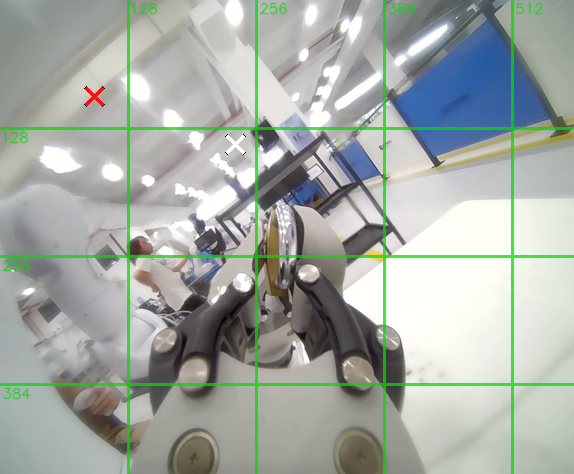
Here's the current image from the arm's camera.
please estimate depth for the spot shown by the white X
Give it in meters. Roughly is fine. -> 5.3 m
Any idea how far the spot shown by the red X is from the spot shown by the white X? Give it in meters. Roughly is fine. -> 3.1 m
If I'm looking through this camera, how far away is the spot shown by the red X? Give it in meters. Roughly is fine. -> 2.4 m
